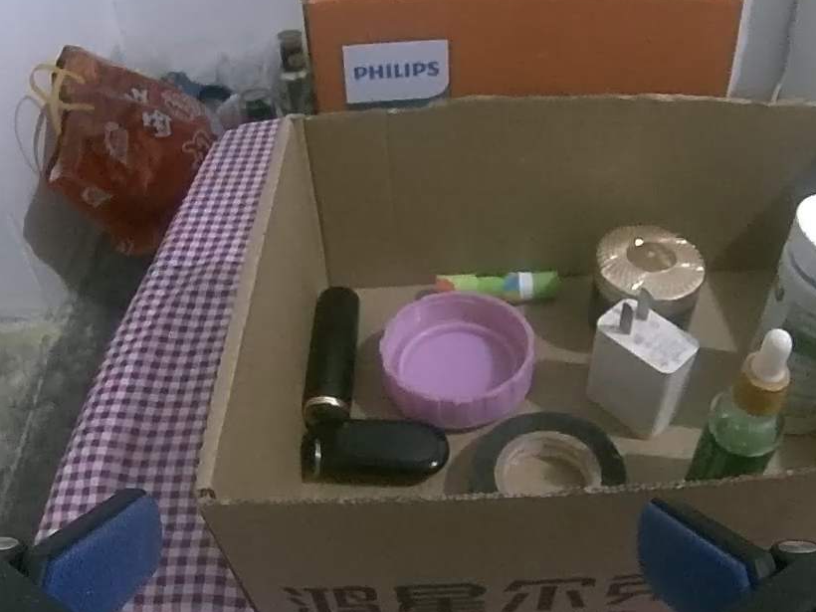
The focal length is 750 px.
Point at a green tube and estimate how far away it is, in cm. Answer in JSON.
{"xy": [498, 285], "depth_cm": 37.8}
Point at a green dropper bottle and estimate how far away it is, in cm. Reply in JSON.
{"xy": [746, 417], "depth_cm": 24.9}
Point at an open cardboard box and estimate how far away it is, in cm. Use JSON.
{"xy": [458, 586], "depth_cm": 22.6}
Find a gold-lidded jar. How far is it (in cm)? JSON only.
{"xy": [649, 273], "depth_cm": 33.5}
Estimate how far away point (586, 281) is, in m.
0.39
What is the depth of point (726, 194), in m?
0.36
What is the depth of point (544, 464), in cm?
30.8
